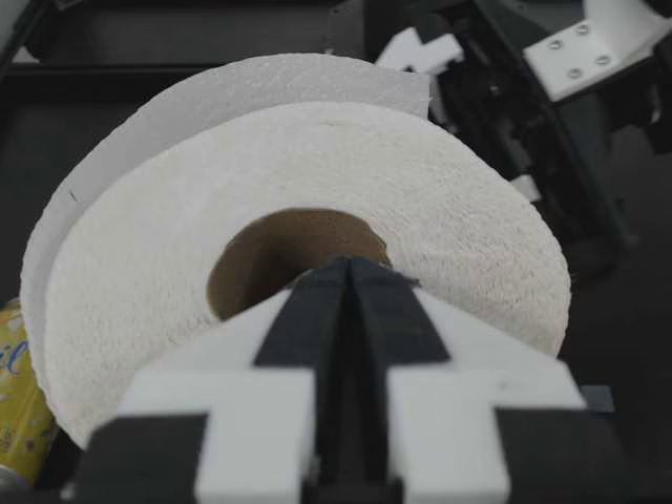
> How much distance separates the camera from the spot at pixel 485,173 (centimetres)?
Around 12.7 centimetres.
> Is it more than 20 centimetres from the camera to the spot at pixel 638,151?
Yep.
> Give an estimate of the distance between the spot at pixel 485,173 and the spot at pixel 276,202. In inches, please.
Around 1.6 inches.
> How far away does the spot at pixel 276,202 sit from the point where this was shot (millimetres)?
Around 126 millimetres.
